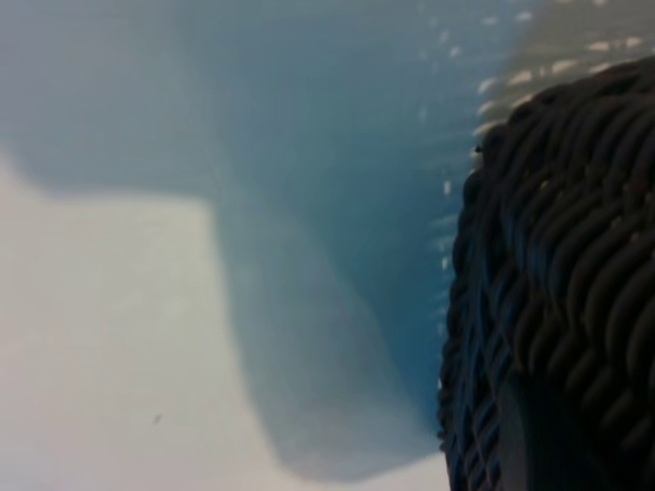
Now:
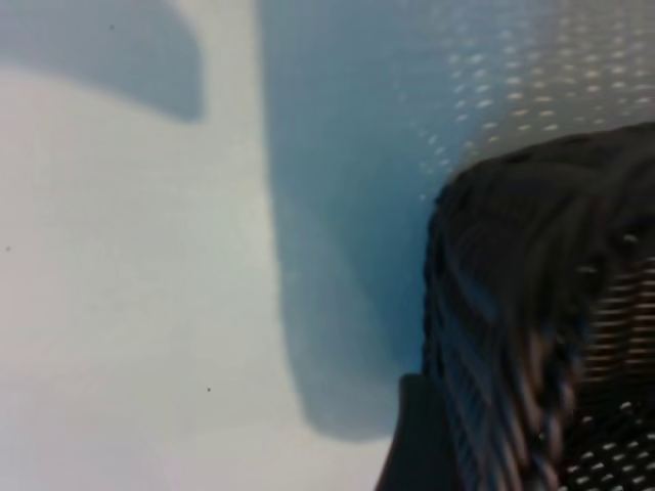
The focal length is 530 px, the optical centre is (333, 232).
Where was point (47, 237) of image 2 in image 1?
out of view
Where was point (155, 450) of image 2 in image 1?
out of view
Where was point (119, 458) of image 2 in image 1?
out of view
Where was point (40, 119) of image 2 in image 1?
out of view
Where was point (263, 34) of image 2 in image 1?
out of view
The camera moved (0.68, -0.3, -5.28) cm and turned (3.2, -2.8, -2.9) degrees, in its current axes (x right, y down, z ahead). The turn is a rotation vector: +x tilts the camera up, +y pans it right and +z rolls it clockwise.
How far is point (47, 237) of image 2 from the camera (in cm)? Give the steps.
Same point in image 1: out of view, so can't triangulate
Depth by eye ≈ 15.5 cm
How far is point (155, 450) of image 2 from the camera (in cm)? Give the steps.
Same point in image 1: out of view, so can't triangulate
Depth by eye ≈ 20.0 cm
